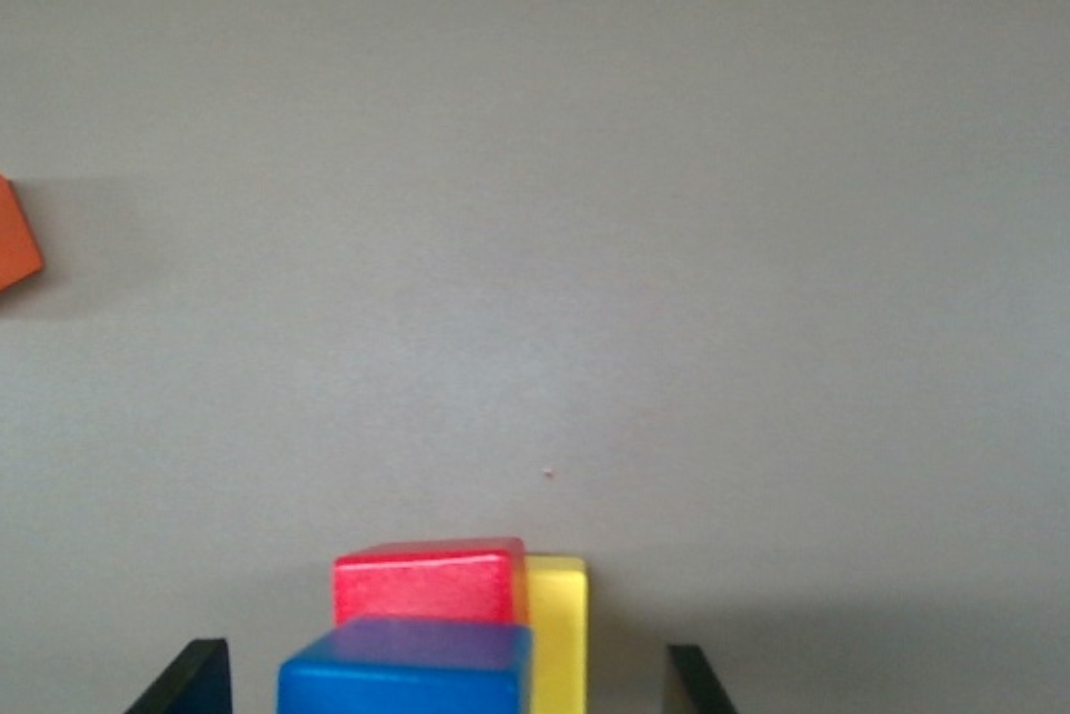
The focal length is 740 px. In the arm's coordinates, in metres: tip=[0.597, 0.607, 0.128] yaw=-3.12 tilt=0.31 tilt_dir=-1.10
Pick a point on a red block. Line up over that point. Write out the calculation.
Red block: pixel (463, 577)
Where the gripper would land: (455, 663)
Offset right in the image ≈ -0.004 m
Offset up in the image ≈ 0.016 m
Image right, in the arm's axes = (cos(yaw), sin(yaw)) = (cos(-3.12), sin(-3.12)) = (-1.000, -0.022)
Image up, in the arm's axes = (-sin(yaw), cos(yaw)) = (0.022, -1.000)
Move = offset right * image right + offset up * image up = -0.004 * (-1.000, -0.022) + 0.016 * (0.022, -1.000) = (0.004, -0.016) m
Goal = tip + move = (0.597, 0.607) + (0.004, -0.016) = (0.601, 0.591) m
Distance to move = sqrt(0.004^2 + (-0.016)^2) = 0.016 m
Lined up to begin with (within 0.02 m)? 0.016 < 0.02, so yes
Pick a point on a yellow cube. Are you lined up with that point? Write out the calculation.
Yellow cube: pixel (556, 577)
Where the gripper would land: (455, 663)
Offset right in the image ≈ 0.018 m
Offset up in the image ≈ 0.012 m
Image right, in the arm's axes = (cos(yaw), sin(yaw)) = (cos(-3.12), sin(-3.12)) = (-1.000, -0.022)
Image up, in the arm's axes = (-sin(yaw), cos(yaw)) = (0.022, -1.000)
Move = offset right * image right + offset up * image up = 0.018 * (-1.000, -0.022) + 0.012 * (0.022, -1.000) = (-0.018, -0.012) m
Goal = tip + move = (0.597, 0.607) + (-0.018, -0.012) = (0.579, 0.595) m
Distance to move = sqrt((-0.018)^2 + (-0.012)^2) = 0.022 m
Lined up (within 0.02 m)? 0.022 >= 0.02, so no
